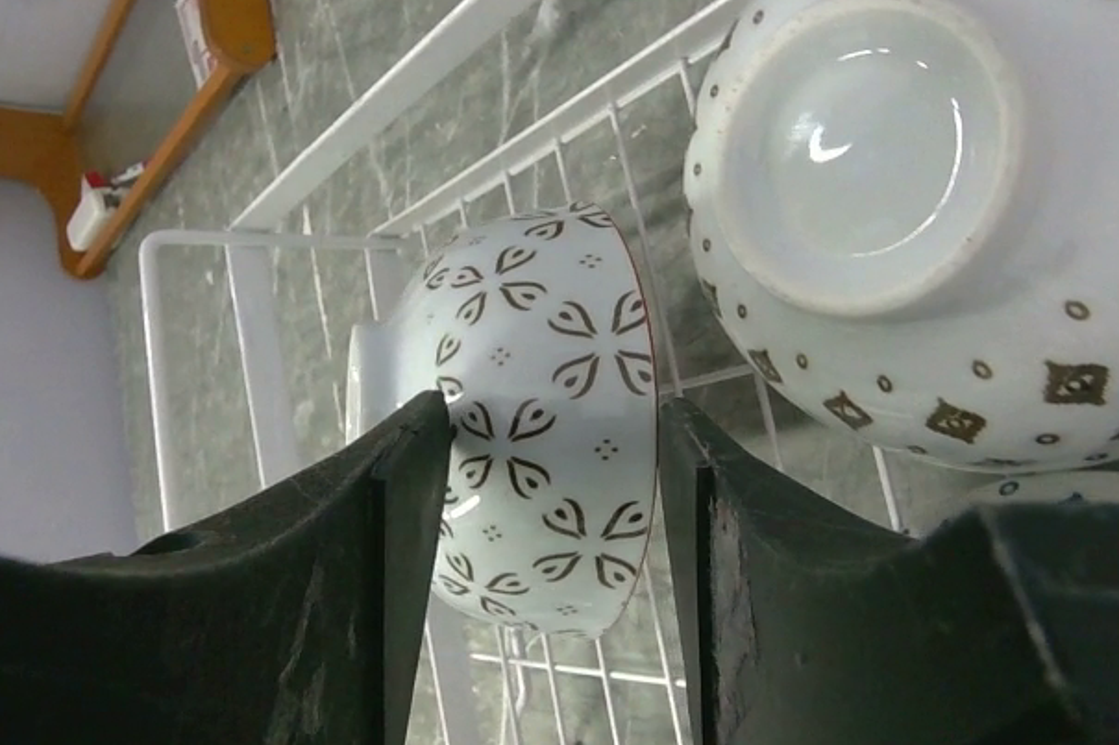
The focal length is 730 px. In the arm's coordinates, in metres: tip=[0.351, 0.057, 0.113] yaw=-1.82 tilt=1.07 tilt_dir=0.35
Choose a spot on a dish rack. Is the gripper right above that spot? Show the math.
Dish rack: at (535, 670)
Spot straight below the gripper: (568, 404)
Error right in the picture ≈ -0.132 m
Error up in the picture ≈ -0.154 m
Picture right, in the arm's axes = (cos(yaw), sin(yaw)) = (cos(-1.82), sin(-1.82)) = (-0.247, -0.969)
Picture up, in the arm's axes = (-sin(yaw), cos(yaw)) = (0.969, -0.247)
Move = error right · picture right + error up · picture up = -0.132 · (-0.247, -0.969) + (-0.154) · (0.969, -0.247) = (-0.117, 0.166) m
Target = tip + move = (0.351, 0.057) + (-0.117, 0.166) = (0.234, 0.223) m
Length of the move = √((-0.117)² + 0.166²) = 0.203 m
Lined up (within 0.02 m)? 0.203 ≥ 0.02, so no
